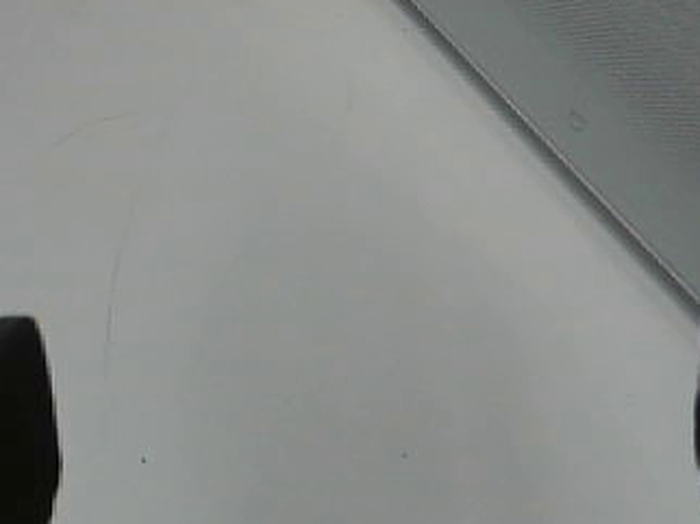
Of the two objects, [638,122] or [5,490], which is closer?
[5,490]

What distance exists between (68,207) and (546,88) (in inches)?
7.78

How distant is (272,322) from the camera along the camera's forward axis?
40.6 centimetres

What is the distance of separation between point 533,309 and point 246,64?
6.71 inches

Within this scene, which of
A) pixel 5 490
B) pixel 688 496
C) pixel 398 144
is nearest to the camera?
pixel 5 490

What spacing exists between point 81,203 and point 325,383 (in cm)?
12.5

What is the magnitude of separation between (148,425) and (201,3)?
0.21 metres

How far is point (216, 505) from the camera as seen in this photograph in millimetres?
368

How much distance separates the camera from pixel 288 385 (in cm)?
39.3

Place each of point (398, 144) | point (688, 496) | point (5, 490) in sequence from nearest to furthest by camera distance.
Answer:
point (5, 490) → point (688, 496) → point (398, 144)

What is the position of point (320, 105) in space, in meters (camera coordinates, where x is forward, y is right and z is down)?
(0.466, -0.013, -0.068)

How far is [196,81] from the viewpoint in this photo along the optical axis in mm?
470

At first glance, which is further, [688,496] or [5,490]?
[688,496]

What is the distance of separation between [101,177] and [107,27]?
0.285 ft

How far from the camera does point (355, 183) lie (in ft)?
1.46

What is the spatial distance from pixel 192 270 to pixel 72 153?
3.06 inches

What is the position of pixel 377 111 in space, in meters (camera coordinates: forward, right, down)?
(0.466, 0.012, -0.066)

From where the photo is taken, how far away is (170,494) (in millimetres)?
369

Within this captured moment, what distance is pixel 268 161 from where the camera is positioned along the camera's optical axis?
1.469 ft

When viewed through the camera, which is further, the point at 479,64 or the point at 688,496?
the point at 479,64

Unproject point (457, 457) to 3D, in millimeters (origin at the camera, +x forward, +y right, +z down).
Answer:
(381, 37, 67)

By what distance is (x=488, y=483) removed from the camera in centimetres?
37.7

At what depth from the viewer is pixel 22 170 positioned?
17.28 inches
